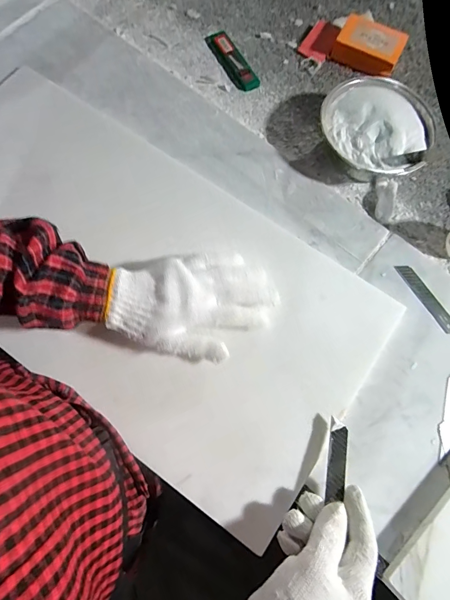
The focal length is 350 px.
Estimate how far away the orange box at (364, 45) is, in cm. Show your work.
Edges: (337, 34), (398, 59)
True span ≈ 9.6 cm
Span in the image = √((398 - 337)² + (59 - 34)²) = 66 px
Distance from the camera = focal length × true span / span in the image = 350 × 9.6 / 66 = 50.9 cm
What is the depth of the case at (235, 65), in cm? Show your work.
Edges: (213, 33), (252, 90)
True span ≈ 10.2 cm
Span in the image = √((252 - 213)² + (90 - 33)²) = 69 px
Distance from the camera = focal length × true span / span in the image = 350 × 10.2 / 69 = 51.7 cm
